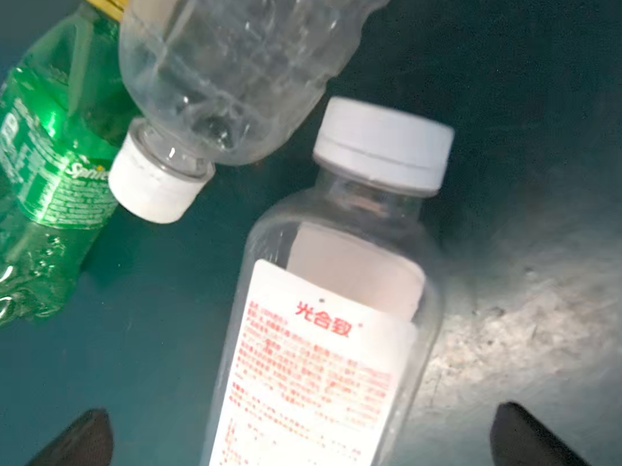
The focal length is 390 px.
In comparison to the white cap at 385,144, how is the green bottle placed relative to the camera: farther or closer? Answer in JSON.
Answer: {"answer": "farther"}
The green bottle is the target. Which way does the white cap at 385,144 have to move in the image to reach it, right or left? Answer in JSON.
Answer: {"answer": "left"}
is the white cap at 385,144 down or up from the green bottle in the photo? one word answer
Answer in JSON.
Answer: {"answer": "up"}
